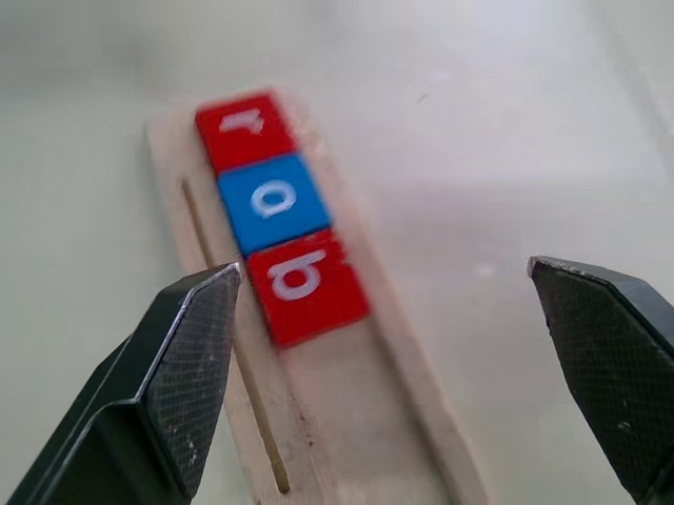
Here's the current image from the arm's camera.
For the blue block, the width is 3 cm.
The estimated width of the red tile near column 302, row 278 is 3 cm.
